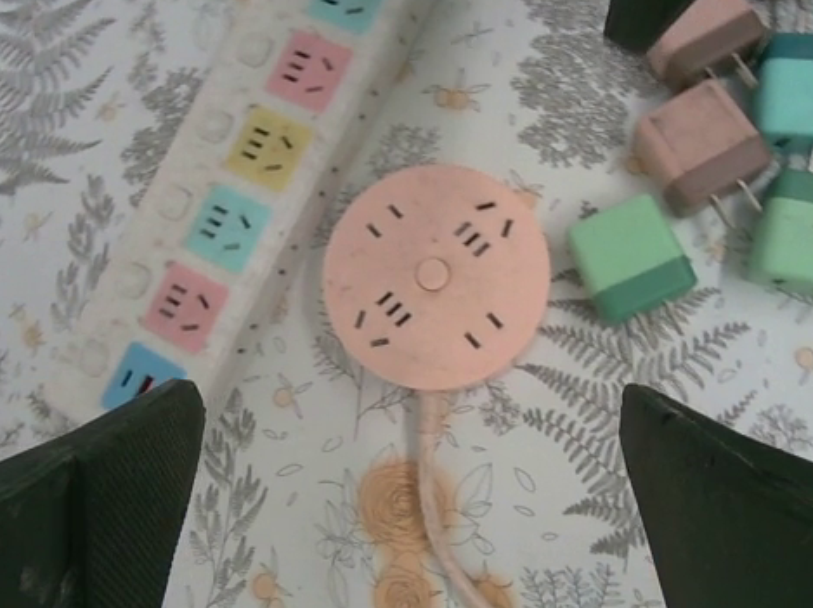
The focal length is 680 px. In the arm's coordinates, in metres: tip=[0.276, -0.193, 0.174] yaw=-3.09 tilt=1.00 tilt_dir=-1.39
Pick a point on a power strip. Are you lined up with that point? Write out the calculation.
Power strip: at (271, 137)
Where the gripper would land if lowered vertically: (487, 396)
Offset right in the image ≈ -0.096 m
Offset up in the image ≈ 0.121 m
Image right, in the arm's axes = (cos(yaw), sin(yaw)) = (cos(-3.09), sin(-3.09)) = (-0.999, -0.052)
Image up, in the arm's axes = (-sin(yaw), cos(yaw)) = (0.052, -0.999)
Move = offset right × image right + offset up × image up = -0.096 × (-0.999, -0.052) + 0.121 × (0.052, -0.999) = (0.102, -0.116) m
New position = tip + move = (0.276, -0.193) + (0.102, -0.116) = (0.378, -0.309) m
Length of the move = √(0.102² + (-0.116)²) = 0.154 m
Lined up (within 0.02 m)? 0.154 ≥ 0.02, so no
